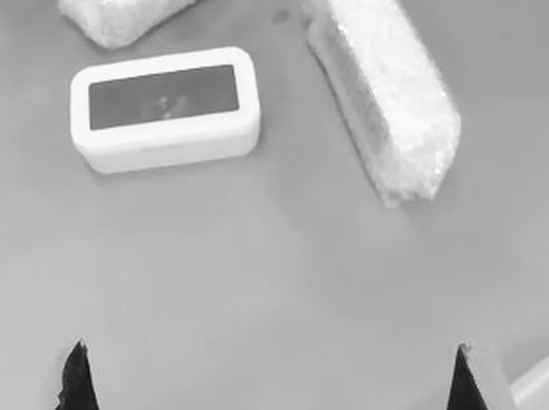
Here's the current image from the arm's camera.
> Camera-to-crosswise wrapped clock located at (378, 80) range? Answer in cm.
38.0 cm.
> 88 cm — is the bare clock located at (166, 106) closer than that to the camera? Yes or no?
Yes.
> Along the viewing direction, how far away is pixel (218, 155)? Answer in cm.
43.1 cm.
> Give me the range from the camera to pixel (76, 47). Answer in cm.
48.4 cm.
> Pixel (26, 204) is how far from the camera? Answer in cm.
43.6 cm.
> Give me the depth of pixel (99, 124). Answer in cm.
41.2 cm.
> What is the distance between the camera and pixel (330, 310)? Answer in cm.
39.8 cm.
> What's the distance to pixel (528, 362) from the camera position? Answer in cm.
37.7 cm.
